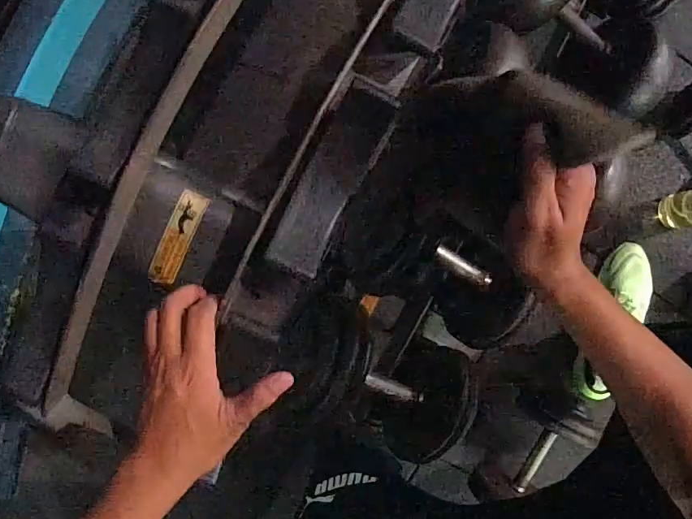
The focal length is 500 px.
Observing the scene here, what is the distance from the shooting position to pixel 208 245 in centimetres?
41.5

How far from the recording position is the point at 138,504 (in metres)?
0.319

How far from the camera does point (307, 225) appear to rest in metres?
0.385

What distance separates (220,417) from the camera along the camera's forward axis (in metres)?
0.351

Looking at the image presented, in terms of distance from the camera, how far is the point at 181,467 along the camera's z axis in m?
0.334

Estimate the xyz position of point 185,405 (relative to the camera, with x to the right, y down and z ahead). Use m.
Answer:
(-0.119, 0.104, 0.345)

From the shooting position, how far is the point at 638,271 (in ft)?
2.605

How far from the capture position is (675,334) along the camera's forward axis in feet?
2.609

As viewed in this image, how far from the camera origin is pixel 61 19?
0.775 meters

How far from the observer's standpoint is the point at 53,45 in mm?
791
